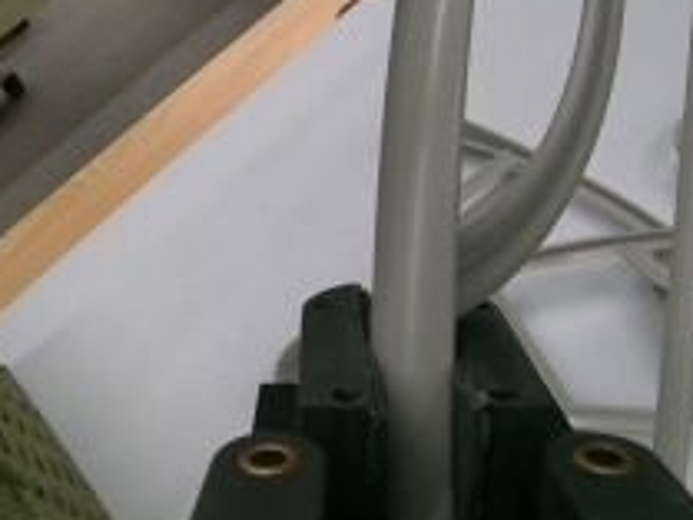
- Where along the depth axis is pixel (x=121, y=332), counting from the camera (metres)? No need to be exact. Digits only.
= 0.41
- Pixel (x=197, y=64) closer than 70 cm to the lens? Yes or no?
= no
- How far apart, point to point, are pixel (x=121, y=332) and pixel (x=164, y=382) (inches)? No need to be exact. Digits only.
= 2
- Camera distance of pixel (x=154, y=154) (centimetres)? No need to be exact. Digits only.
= 53
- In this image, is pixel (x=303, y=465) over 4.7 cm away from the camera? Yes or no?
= yes
